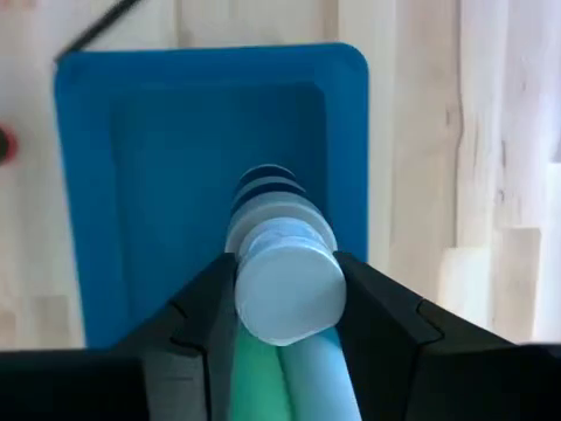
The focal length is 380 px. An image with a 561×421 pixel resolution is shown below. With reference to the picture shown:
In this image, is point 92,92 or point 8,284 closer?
point 92,92

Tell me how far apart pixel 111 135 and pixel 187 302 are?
0.24 meters

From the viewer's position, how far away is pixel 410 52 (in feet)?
0.97

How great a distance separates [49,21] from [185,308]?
0.943ft

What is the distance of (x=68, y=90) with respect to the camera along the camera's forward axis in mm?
217

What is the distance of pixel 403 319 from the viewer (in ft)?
0.23

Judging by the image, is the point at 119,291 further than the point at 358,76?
Yes

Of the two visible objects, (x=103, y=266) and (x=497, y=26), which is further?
(x=497, y=26)

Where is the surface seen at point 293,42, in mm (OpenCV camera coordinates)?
(10, -126, 286)

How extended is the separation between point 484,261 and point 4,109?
1.310 ft

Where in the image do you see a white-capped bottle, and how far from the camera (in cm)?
(285,275), 8.8 cm

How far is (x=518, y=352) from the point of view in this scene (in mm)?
45

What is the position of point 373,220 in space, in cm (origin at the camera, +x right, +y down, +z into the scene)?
(7.5, 0.8, 31.4)

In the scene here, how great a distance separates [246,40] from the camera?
280mm

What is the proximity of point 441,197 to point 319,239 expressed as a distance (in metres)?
0.24

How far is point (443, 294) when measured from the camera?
331 mm

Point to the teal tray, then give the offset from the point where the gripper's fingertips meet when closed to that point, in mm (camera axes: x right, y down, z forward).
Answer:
(137, 176), offset (-114, -44, 176)

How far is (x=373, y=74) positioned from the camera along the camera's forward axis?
0.968 ft

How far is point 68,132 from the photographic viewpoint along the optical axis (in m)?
0.22
